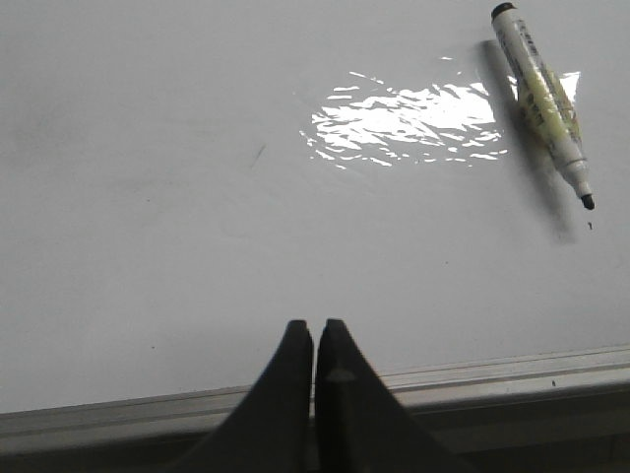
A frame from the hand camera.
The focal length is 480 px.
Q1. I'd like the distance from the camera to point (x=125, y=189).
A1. 27.1 centimeters.

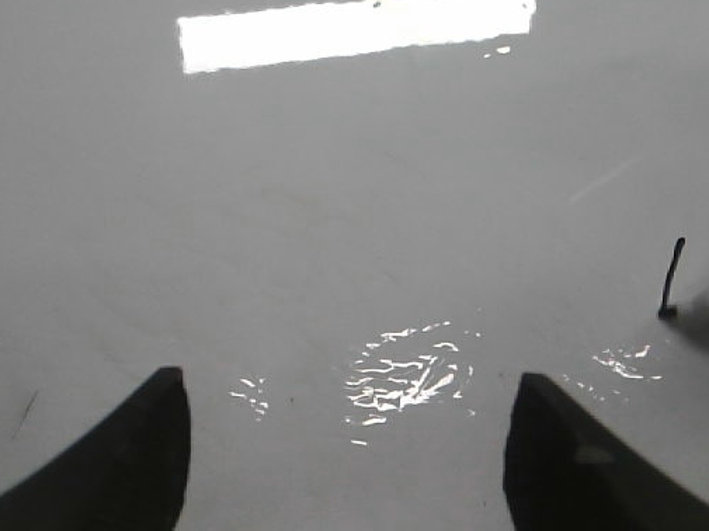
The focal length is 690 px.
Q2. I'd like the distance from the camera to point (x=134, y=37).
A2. 26.6 centimeters.

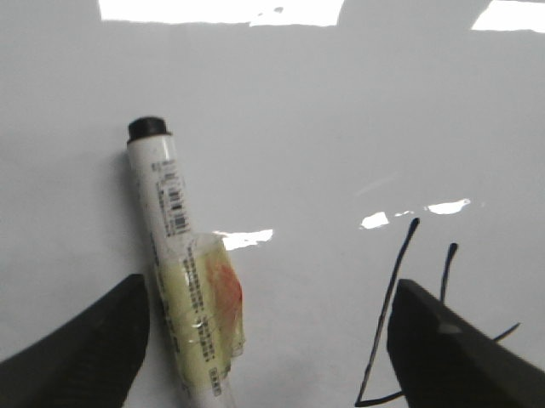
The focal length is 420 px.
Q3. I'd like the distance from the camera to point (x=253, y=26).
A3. 18.2 centimeters.

